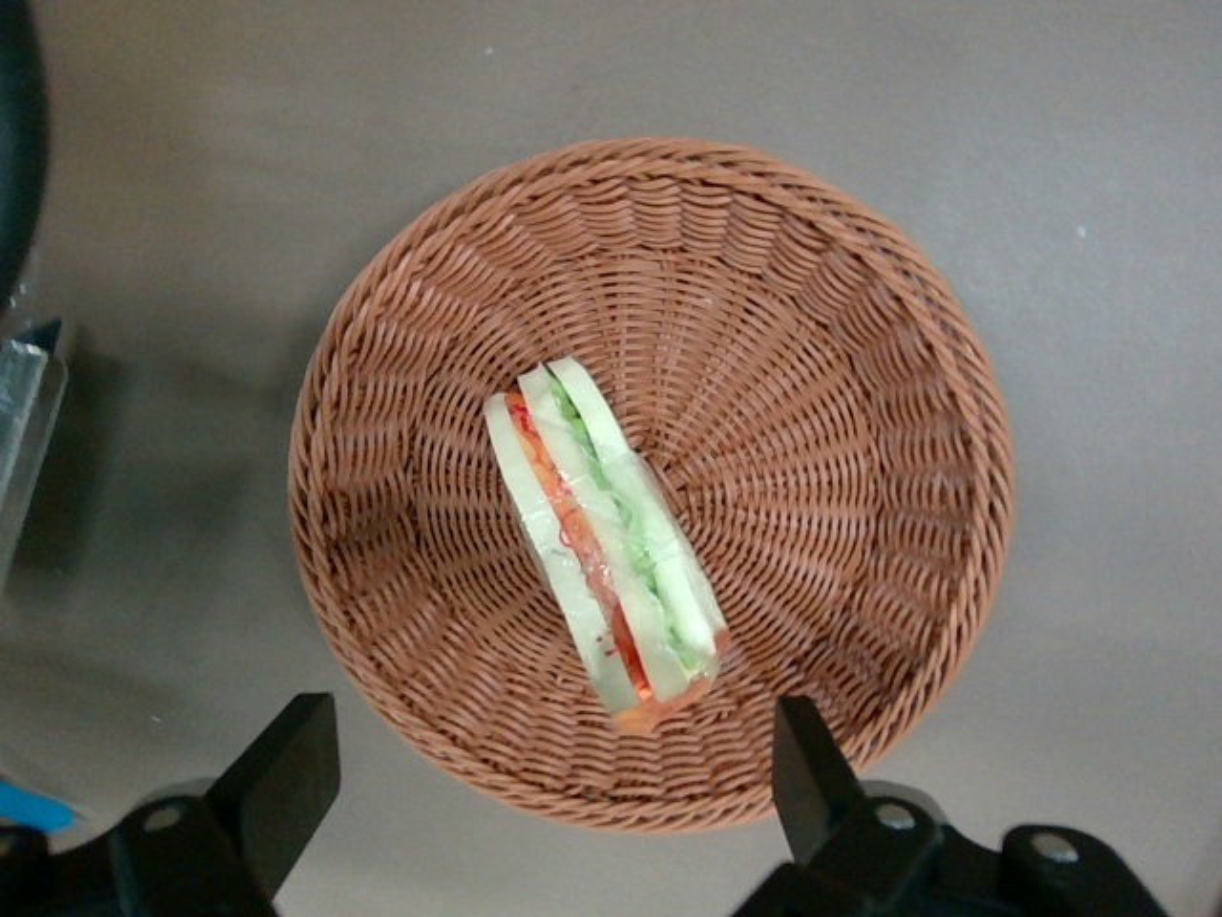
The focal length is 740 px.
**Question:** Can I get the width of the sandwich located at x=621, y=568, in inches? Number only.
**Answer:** 2.0

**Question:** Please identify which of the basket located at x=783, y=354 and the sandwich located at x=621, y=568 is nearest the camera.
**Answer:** sandwich

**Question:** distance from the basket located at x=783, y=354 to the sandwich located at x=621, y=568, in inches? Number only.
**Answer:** 5.0

